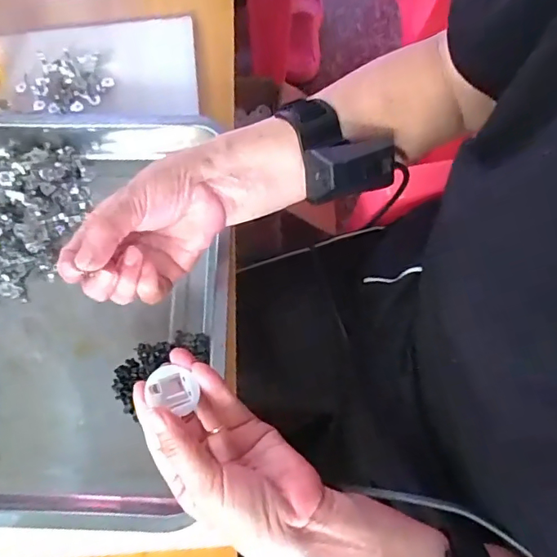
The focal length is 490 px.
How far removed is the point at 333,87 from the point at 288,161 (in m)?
0.072

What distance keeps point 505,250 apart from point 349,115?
0.182 m

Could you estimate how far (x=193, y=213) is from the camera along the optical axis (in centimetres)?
35.7

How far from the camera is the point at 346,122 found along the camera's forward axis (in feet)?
1.291

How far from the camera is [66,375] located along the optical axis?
415mm

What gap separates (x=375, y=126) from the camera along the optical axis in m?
0.398

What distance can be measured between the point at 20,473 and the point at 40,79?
1.303 ft

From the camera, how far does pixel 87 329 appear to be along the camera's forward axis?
17.07 inches

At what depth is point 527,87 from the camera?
0.259 m

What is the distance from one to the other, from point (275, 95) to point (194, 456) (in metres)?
0.810

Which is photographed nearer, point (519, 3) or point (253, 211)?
point (519, 3)

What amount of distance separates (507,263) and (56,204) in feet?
1.287

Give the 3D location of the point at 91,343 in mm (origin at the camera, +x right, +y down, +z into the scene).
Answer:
(-166, 58, 427)

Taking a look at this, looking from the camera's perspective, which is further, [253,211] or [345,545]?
[253,211]

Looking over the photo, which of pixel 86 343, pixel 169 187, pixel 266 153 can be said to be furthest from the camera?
pixel 86 343

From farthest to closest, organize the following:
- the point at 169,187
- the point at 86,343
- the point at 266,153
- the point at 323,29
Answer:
the point at 323,29 → the point at 86,343 → the point at 266,153 → the point at 169,187

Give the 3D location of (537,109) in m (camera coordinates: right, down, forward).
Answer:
(0.123, -0.080, 0.252)

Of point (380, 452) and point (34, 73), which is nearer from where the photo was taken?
point (380, 452)

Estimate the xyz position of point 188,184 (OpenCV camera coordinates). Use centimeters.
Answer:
(-6.3, -6.4, 34.6)

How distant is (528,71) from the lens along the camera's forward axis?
0.258 m

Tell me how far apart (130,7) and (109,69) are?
104 mm

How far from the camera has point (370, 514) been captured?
0.976 feet

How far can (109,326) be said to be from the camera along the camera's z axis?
1.419ft
